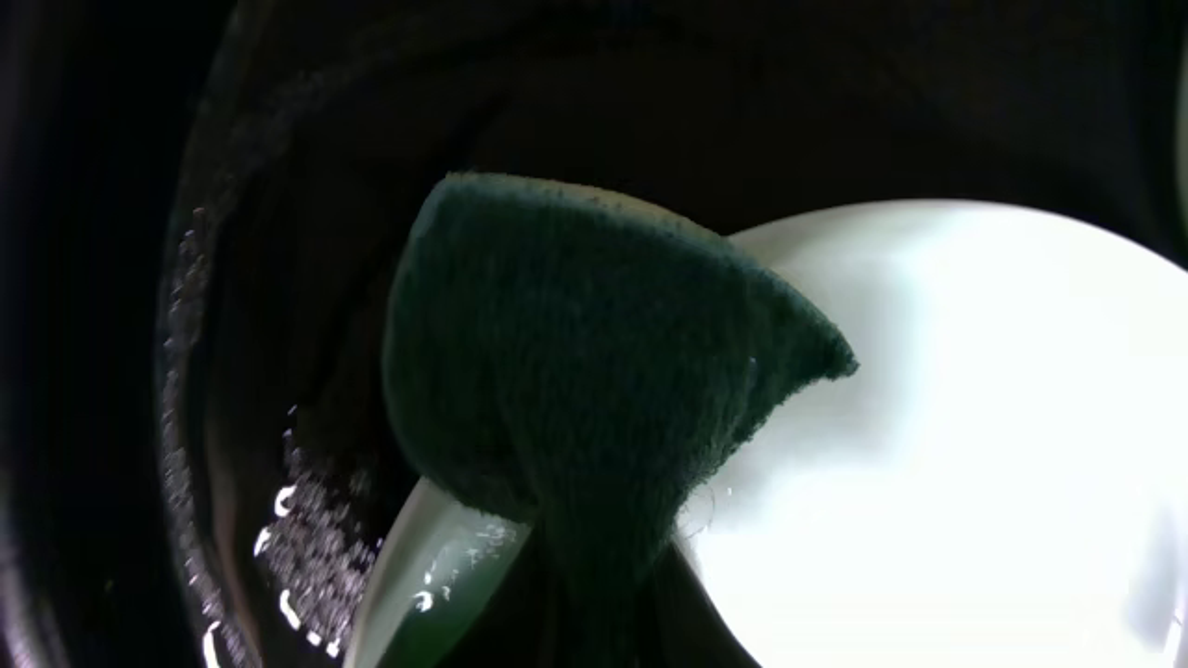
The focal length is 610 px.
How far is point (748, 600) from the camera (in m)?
0.12
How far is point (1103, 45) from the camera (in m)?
0.11
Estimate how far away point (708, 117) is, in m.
0.10
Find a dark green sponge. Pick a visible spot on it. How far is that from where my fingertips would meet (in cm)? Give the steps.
Where the fingertips would meet: pixel (593, 548), depth ~ 9.5 cm
Dark green sponge: pixel (576, 372), depth ~ 7.2 cm
Ahead = object depth - fingertip depth = 7.2 - 9.5 = -2.3 cm
Right of the fingertips ~ -0.2 cm
Down from the fingertips ~ -2.9 cm
Distance = sqrt(ahead**2 + right**2 + down**2) = sqrt((-2.3)**2 + (-0.2)**2 + (-2.9)**2) = 3.7 cm
